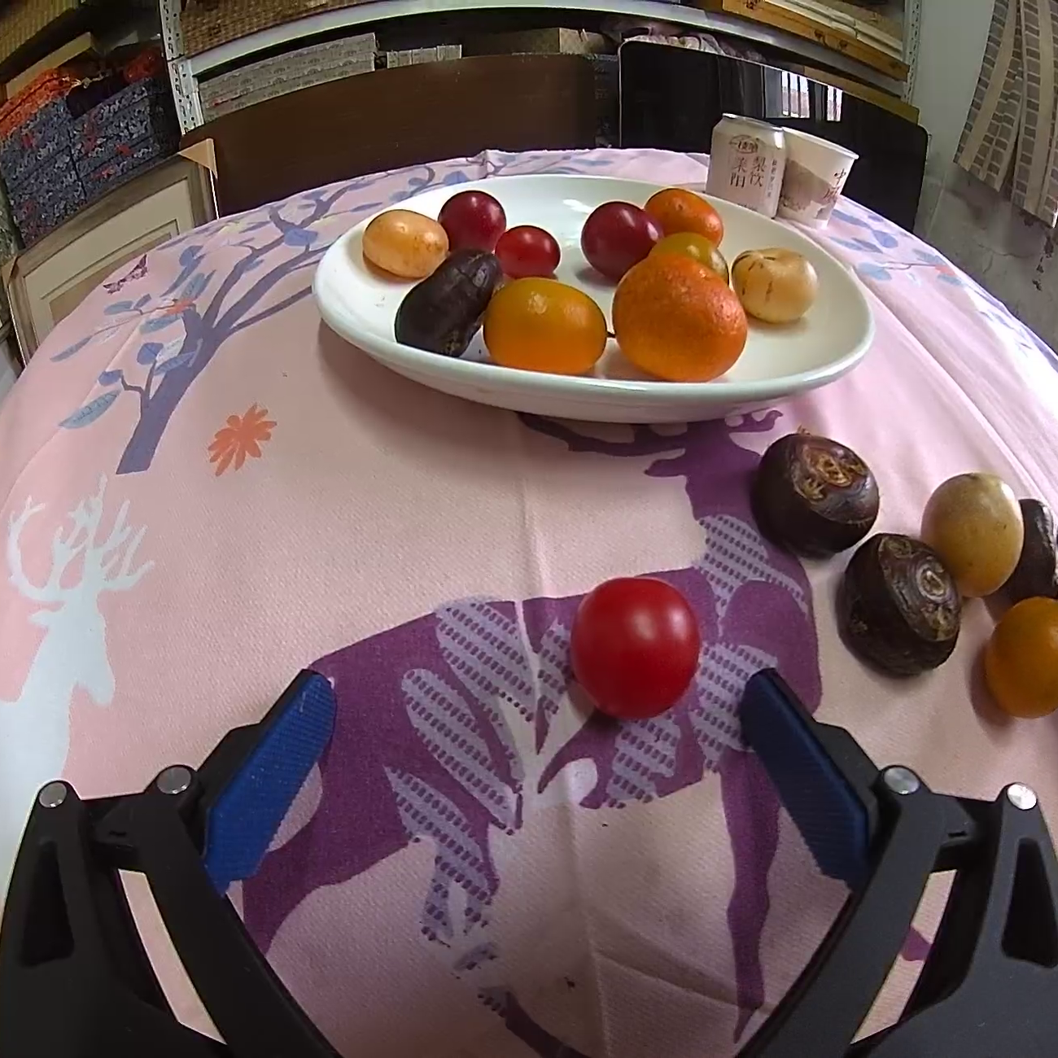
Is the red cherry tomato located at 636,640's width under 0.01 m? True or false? false
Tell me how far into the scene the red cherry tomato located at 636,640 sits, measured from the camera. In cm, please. approximately 9.8 cm
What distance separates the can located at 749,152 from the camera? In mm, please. approximately 281 mm
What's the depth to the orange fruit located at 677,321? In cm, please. approximately 13.9 cm
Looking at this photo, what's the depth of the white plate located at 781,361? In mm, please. approximately 177 mm
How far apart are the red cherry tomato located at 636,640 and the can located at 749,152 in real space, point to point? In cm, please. approximately 40.0 cm
